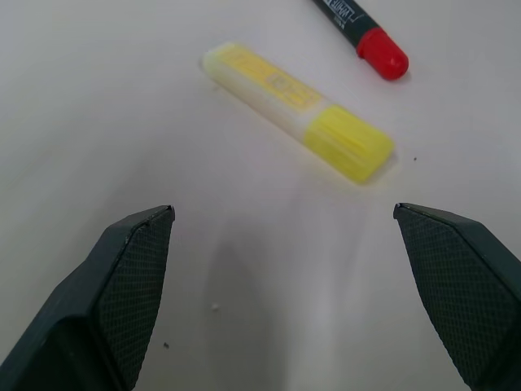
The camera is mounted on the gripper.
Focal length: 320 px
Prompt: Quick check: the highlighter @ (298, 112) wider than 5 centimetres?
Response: No.

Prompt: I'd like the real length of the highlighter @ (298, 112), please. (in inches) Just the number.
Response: 4.5

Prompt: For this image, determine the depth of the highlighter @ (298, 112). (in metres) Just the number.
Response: 0.156

